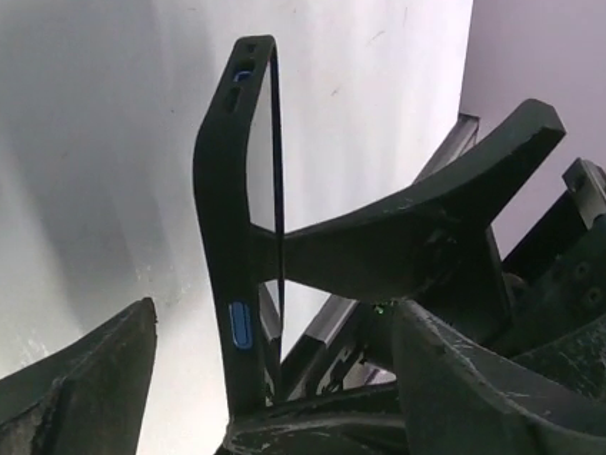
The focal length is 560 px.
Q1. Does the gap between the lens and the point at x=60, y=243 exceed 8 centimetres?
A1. yes

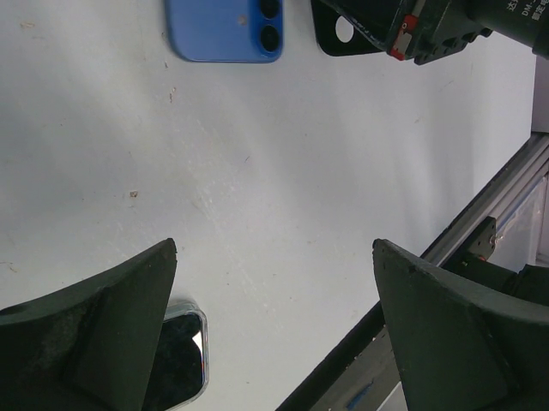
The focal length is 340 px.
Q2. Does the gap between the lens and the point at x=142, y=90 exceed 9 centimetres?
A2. yes

